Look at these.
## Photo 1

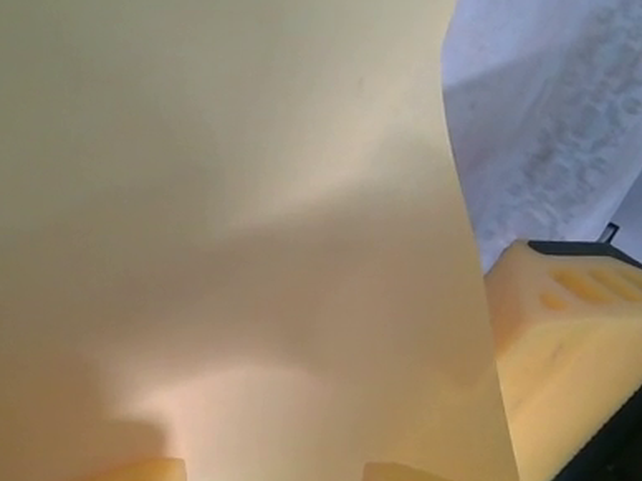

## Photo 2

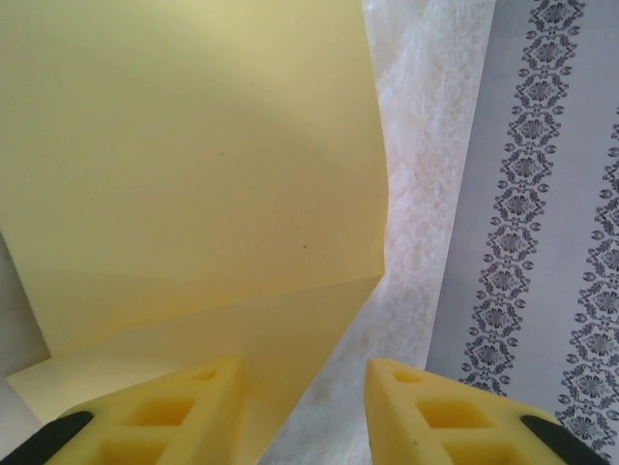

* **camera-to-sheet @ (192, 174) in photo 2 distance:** 13 cm
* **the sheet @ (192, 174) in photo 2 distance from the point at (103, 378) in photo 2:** 7 cm
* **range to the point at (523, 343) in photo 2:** 57 cm
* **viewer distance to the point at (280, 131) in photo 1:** 8 cm
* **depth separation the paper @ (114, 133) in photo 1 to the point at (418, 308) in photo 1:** 5 cm
